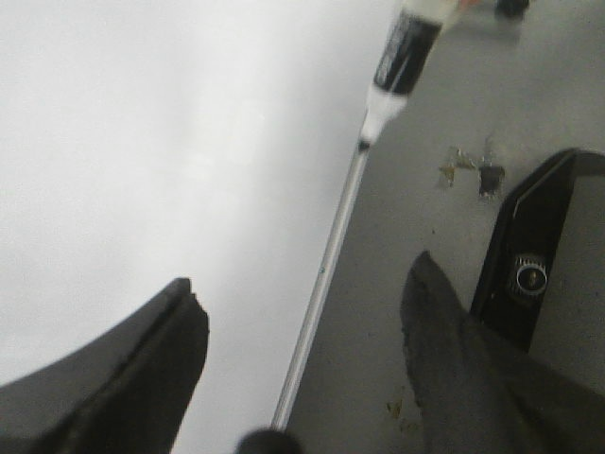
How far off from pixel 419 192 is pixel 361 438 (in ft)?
1.817

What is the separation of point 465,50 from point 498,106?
5.91 inches

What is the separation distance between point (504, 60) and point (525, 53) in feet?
0.143

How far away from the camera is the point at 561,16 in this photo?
100.9cm

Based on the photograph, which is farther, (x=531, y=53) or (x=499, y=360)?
(x=531, y=53)

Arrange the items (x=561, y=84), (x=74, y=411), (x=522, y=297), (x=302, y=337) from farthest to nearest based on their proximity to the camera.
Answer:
(x=561, y=84)
(x=522, y=297)
(x=302, y=337)
(x=74, y=411)

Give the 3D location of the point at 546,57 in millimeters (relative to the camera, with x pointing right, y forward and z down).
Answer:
(524, 1006, -320)

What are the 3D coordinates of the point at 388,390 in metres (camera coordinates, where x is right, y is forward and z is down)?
(0.185, 1.017, 0.401)

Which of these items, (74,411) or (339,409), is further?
(339,409)

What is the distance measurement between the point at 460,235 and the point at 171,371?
0.985 metres

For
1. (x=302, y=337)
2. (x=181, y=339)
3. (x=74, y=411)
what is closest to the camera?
(x=74, y=411)

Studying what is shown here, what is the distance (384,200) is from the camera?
3.482ft

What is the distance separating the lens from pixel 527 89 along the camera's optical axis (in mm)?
1007

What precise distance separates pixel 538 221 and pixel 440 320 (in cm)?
86.4

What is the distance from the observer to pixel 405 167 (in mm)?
1056

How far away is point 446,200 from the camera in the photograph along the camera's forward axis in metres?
1.023

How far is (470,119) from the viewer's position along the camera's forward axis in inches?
40.51

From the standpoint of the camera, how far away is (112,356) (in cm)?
8.0

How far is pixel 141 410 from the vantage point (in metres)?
0.082

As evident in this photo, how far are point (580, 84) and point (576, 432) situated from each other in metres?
1.107

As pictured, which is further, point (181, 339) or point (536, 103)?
point (536, 103)

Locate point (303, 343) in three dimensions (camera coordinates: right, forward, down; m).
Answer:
(0.000, 0.384, 0.114)

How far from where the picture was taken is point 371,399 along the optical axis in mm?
1024
